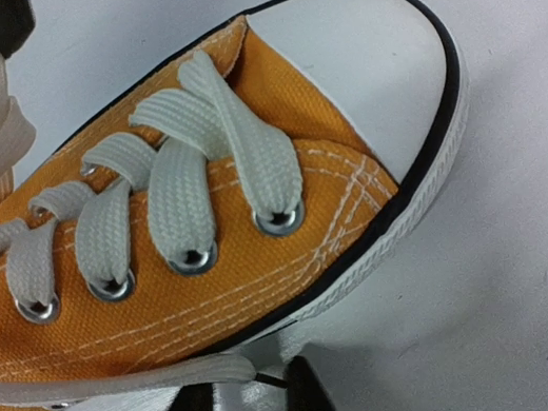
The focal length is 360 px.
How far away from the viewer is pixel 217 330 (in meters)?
0.070

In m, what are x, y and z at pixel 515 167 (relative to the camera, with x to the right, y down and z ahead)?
(0.081, -0.012, 0.103)

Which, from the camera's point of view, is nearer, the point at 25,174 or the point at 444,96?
the point at 444,96

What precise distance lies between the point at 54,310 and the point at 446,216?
0.106 m

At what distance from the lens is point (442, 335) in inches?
3.74

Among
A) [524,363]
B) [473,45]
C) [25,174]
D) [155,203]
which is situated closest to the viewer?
[155,203]

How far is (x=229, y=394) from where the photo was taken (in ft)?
0.330

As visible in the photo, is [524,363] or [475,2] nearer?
[524,363]

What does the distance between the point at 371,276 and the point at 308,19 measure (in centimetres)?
7.3

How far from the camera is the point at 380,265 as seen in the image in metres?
0.103

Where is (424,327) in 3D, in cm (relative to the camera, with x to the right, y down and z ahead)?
(4.4, 3.6, 9.7)

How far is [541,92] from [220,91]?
119 millimetres

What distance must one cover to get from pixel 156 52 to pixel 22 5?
0.084 m

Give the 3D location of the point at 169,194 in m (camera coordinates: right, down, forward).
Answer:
(-0.019, -0.002, 0.063)

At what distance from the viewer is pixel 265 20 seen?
85mm

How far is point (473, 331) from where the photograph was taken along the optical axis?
0.093 meters

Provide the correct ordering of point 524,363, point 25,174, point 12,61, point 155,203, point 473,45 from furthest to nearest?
1. point 12,61
2. point 25,174
3. point 473,45
4. point 524,363
5. point 155,203

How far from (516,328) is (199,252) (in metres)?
0.097

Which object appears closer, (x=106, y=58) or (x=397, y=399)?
(x=397, y=399)

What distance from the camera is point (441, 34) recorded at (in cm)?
7.3

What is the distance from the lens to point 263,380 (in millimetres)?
100

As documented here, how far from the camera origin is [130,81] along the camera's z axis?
0.455ft

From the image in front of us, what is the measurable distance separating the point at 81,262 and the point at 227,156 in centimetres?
3.4
